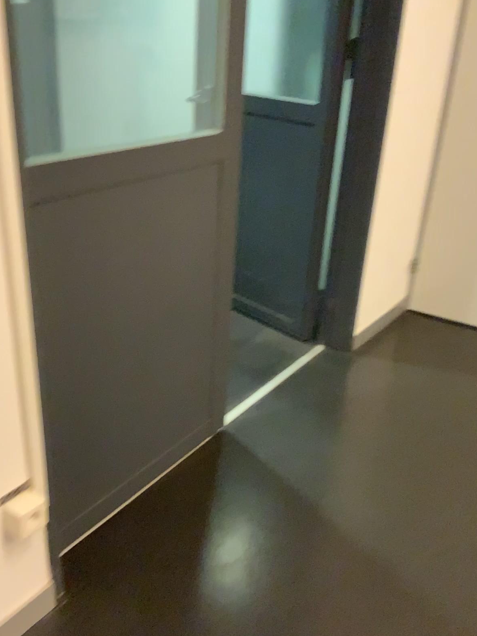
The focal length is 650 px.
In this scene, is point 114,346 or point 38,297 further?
point 114,346

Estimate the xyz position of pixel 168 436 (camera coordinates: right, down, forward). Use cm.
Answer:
(-22, 37, 202)

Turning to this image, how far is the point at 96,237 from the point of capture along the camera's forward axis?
151 cm

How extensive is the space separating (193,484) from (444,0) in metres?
2.12

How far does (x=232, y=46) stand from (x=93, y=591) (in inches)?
58.0

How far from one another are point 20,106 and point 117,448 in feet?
3.31

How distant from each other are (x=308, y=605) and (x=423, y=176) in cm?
206

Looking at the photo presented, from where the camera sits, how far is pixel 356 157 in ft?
8.78

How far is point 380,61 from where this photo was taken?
2489 mm

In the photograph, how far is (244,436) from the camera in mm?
2279

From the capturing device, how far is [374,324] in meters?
3.08

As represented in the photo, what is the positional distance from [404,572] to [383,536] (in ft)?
0.47

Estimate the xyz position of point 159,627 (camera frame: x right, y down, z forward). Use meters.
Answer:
(-0.19, 0.74, 1.52)

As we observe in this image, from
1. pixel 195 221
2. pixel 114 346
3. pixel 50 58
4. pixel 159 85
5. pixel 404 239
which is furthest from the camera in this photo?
pixel 404 239

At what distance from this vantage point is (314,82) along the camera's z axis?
112 inches

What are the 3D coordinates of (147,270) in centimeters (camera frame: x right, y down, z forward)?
(-24, -13, 171)

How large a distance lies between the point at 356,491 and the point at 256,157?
5.21 feet

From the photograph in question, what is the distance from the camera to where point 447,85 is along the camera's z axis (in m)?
2.94

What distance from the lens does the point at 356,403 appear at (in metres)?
2.52

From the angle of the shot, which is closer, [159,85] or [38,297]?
[38,297]

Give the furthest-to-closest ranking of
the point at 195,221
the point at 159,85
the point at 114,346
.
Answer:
the point at 195,221 → the point at 114,346 → the point at 159,85

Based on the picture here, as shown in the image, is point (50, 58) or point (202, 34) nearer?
point (50, 58)

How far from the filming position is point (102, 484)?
5.92 ft
